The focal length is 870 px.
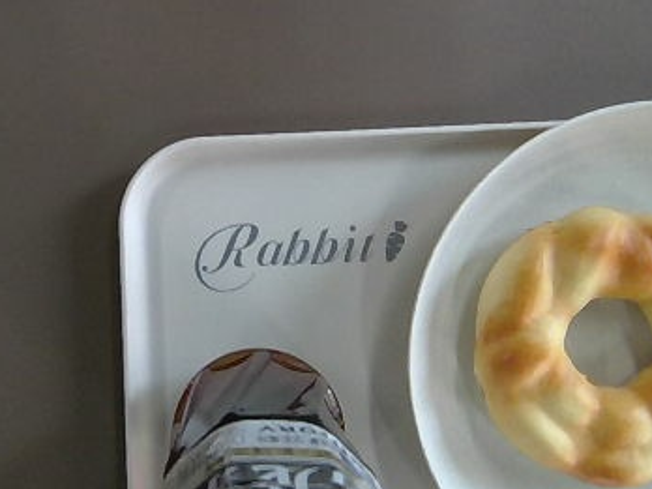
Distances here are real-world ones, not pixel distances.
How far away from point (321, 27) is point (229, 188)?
78 mm

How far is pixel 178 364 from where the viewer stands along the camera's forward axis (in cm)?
35.6

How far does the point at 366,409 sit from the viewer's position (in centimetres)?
36.3

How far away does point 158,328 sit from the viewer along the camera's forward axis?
355 mm

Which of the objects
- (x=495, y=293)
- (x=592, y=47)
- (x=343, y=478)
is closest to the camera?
(x=343, y=478)

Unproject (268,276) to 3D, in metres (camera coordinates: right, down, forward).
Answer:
(-0.024, 0.013, 0.359)

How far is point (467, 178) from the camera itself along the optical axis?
1.200 ft

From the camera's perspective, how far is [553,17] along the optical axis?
371mm

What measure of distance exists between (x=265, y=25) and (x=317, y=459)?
0.672 feet

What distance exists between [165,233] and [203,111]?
0.176 ft

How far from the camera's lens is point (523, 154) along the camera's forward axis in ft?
1.126

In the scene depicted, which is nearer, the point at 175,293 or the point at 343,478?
the point at 343,478

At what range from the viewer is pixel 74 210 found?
1.158 ft

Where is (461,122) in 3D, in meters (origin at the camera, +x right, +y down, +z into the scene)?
(0.056, -0.051, 0.366)

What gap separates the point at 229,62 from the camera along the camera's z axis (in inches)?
14.14

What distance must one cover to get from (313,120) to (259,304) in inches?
3.14

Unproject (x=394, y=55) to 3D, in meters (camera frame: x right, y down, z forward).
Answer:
(0.029, -0.079, 0.365)

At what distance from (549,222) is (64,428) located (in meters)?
0.213

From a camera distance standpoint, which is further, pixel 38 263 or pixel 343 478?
pixel 38 263

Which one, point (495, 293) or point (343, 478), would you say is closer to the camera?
point (343, 478)

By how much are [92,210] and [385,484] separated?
0.164 meters

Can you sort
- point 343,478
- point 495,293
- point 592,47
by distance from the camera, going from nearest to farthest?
point 343,478, point 495,293, point 592,47

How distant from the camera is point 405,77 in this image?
1.198ft
